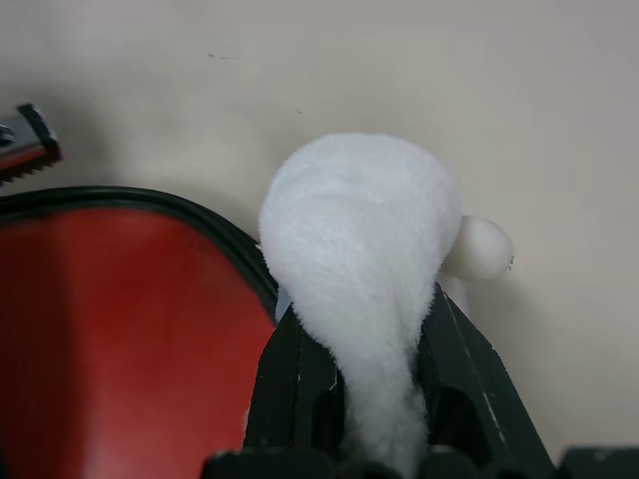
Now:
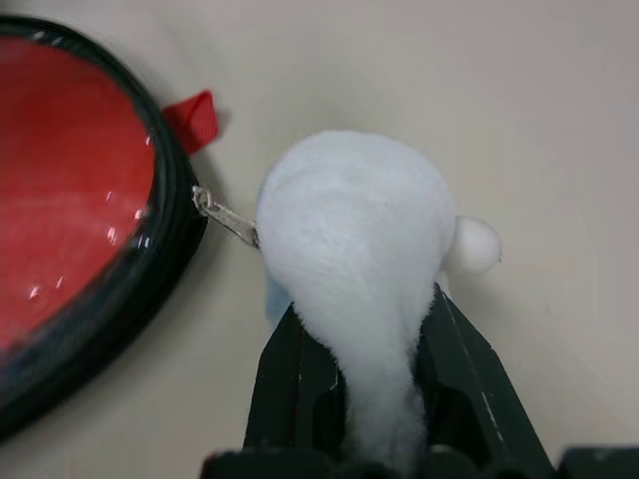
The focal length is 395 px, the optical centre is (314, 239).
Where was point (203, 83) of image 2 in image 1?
hidden
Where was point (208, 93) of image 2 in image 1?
hidden
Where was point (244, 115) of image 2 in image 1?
hidden
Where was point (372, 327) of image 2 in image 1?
moved
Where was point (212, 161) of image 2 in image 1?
hidden
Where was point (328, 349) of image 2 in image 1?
on the gripper
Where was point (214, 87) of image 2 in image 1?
hidden
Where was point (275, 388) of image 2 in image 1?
on the gripper
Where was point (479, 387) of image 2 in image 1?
on the gripper
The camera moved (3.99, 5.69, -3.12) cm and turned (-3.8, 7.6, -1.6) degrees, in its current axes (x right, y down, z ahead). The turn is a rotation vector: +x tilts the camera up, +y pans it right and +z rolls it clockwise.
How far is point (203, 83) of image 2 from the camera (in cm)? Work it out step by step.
Same point in image 1: hidden, so can't triangulate
Depth ≈ 18.7 cm
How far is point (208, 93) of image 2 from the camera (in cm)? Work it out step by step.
Same point in image 1: hidden, so can't triangulate
Depth ≈ 18.5 cm
